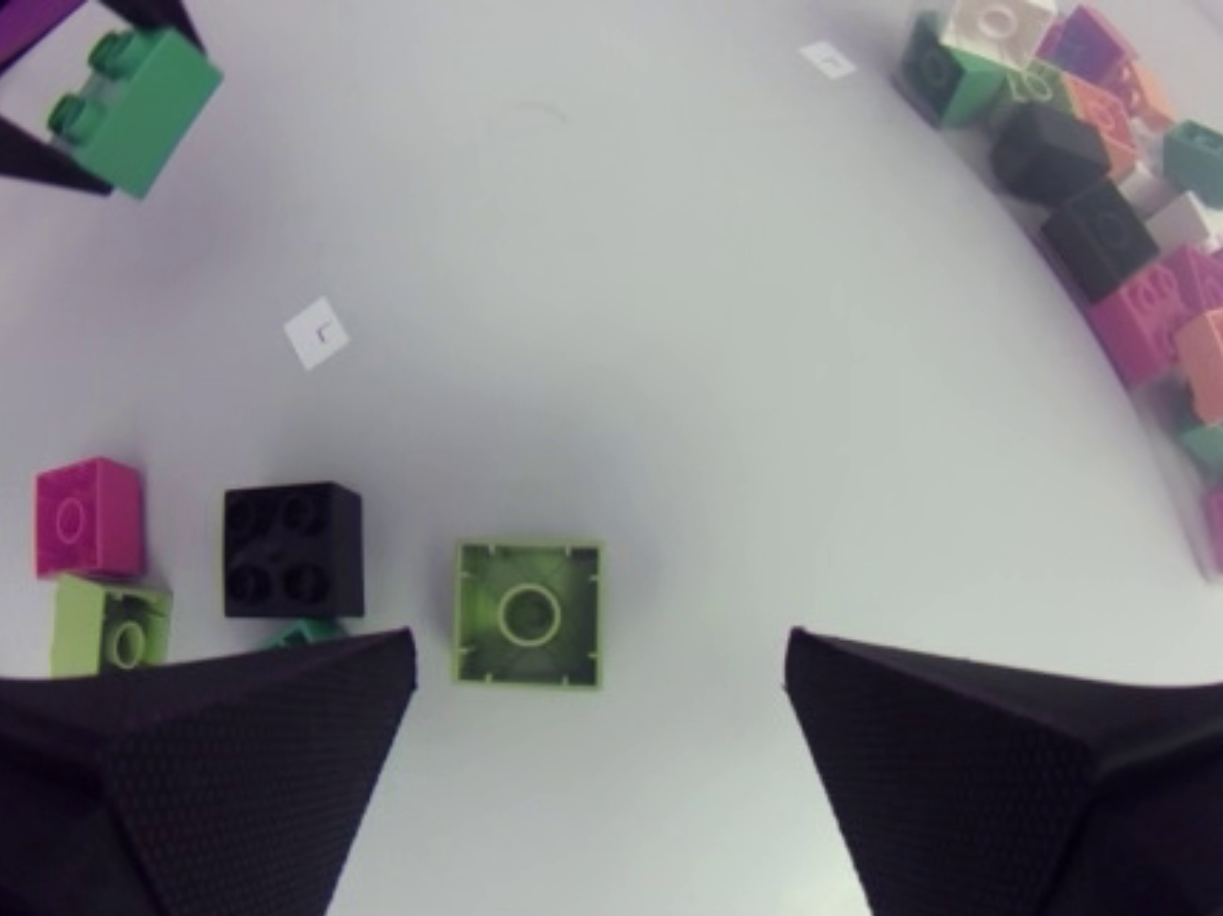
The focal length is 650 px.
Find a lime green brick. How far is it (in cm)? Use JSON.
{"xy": [530, 584], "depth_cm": 13.3}
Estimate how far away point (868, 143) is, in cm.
18.2
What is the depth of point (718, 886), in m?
0.139
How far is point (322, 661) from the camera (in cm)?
7.5
